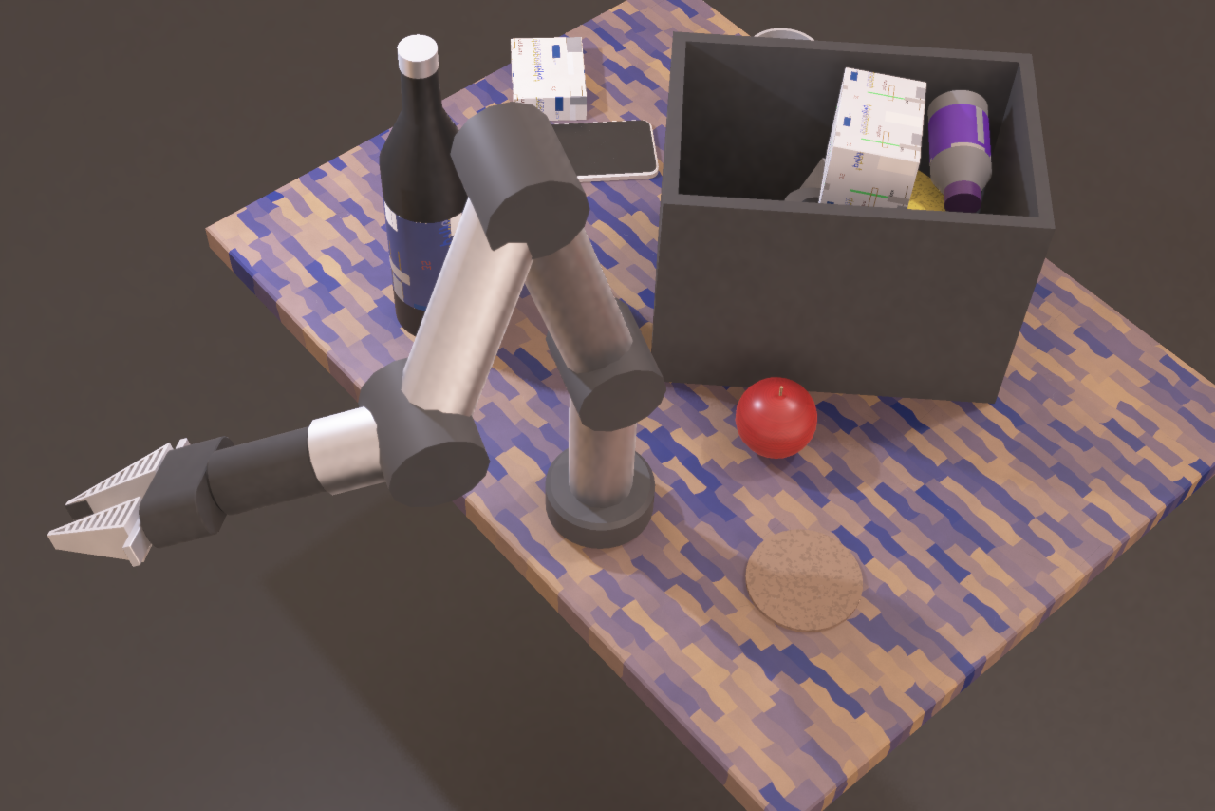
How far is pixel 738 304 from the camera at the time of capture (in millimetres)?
1384

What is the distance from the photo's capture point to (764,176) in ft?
5.02

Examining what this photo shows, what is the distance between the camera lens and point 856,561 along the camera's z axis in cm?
136.0

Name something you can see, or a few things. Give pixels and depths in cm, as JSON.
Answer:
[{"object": "bottle", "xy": [420, 183], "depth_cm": 134.1}]

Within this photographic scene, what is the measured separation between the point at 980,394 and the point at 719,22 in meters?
0.53

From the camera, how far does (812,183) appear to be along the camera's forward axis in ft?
4.90

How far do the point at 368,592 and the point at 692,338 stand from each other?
91.0 cm

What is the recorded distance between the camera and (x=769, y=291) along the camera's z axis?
4.491ft

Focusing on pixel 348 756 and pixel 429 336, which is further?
pixel 348 756

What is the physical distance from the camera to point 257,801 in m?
2.01

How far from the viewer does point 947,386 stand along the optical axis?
1.45m

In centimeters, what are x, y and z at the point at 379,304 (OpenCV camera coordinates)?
(-20.5, -9.1, 151.6)

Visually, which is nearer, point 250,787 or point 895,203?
point 895,203

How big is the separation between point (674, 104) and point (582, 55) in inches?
13.40

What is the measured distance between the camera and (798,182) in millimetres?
1533

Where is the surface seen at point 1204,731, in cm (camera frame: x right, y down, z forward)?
(74.2, 40.6, 210.5)

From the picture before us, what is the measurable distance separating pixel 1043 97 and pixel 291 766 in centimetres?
163.9

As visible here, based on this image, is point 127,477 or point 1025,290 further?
point 1025,290
